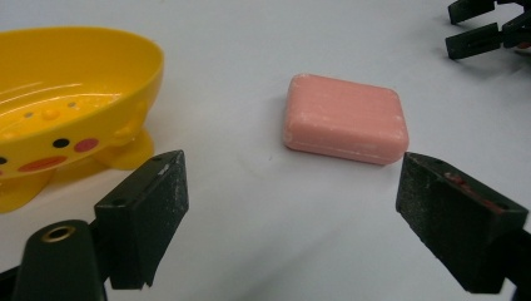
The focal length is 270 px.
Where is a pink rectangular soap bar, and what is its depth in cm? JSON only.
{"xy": [343, 119], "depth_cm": 16.7}
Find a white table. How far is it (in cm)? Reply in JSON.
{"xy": [251, 240], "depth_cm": 14.6}
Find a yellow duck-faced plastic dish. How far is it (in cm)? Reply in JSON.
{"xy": [59, 102], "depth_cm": 15.0}
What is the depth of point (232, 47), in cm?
24.2
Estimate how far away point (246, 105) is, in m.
0.20
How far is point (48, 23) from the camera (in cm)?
23.2
